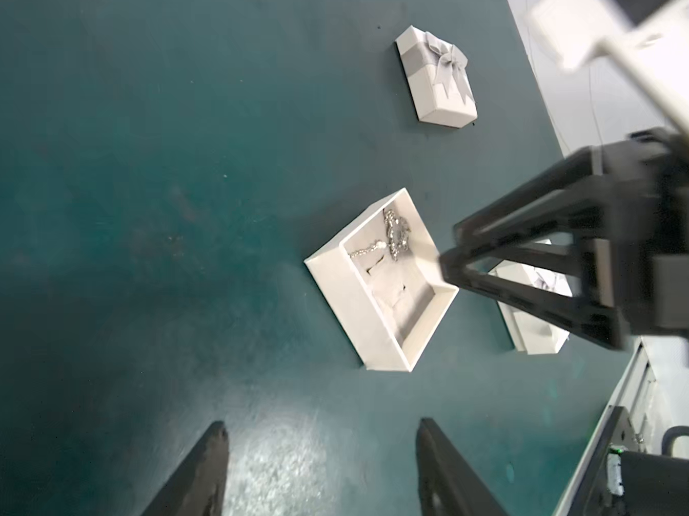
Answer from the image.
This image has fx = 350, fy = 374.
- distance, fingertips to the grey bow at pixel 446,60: 32 centimeters
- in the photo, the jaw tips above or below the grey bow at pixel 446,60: below
